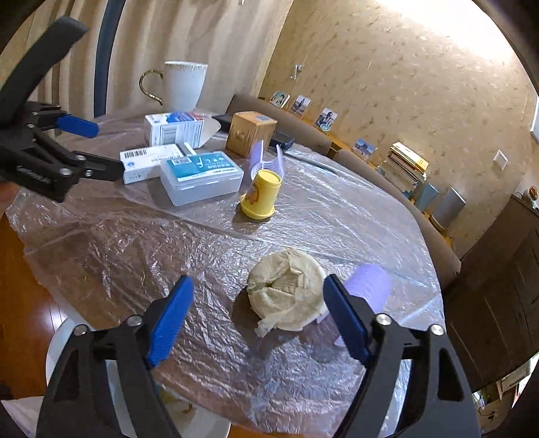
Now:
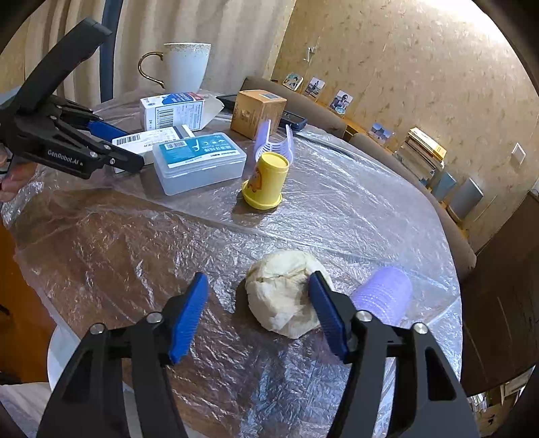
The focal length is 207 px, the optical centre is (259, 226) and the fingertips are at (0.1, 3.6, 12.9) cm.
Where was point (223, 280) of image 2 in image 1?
[229, 277]
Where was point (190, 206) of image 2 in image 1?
[196, 215]
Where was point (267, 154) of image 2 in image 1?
[263, 171]
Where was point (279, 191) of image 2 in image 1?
[272, 204]
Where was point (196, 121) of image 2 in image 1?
[196, 139]
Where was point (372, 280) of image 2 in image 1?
[354, 278]
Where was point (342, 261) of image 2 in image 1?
[328, 262]
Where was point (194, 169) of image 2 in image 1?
[200, 184]
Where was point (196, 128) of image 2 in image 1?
[196, 146]
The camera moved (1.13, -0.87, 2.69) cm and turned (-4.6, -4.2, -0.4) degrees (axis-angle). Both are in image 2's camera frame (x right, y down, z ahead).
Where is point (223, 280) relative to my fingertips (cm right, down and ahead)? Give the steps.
Same point in image 1: (229, 277)
Lens distortion: small
Without the rotation = (229, 277) rotated by (4.6, 4.2, 0.4) degrees = (244, 259)
Shift in x = 244 - 223 = 21 px
Pixels from centre = 244 - 259 = -15 px
Depth = (focal length × move right - pixels from centre × move ahead) / shift = (207 × 1.13 - (-15) × 2.69) / 21 = (233.91 - (-40.35)) / 21 = 274.26 / 21 = 13.1 cm
Right of the camera = (x - centre x) × depth / focal length = (223 - 259) × 13.1 / 207 = -2.3 cm
Down from the camera = (y - centre y) × depth / focal length = (280 - 226) × 13.1 / 207 = 3.4 cm
From the fingertips = (right, down, depth) - fingertips = (-2.3, 3.4, 13.1) - (0.1, 3.6, 12.9) = (-2.4, -0.2, 0.2) cm
Between the fingers? maybe
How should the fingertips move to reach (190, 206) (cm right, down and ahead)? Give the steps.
Same point in image 1: (196, 215)
Lens distortion: small
Without the rotation = (196, 215) rotated by (4.6, 4.2, 0.4) degrees = (212, 198)
Shift in x = 212 - 190 = 22 px
Pixels from centre = 212 - 259 = -47 px
Depth = (focal length × move right - pixels from centre × move ahead) / shift = (207 × 1.13 - (-47) × 2.69) / 22 = (233.91 - (-126.43)) / 22 = 360.34 / 22 = 16.4 cm
Right of the camera ≈ -5.7 cm
Down from the camera ≈ -1.6 cm
From the fingertips = (right, down, depth) - fingertips = (-5.7, -1.6, 16.4) - (0.1, 3.6, 12.9) = (-5.8, -5.2, 3.5) cm
Between the fingers? no
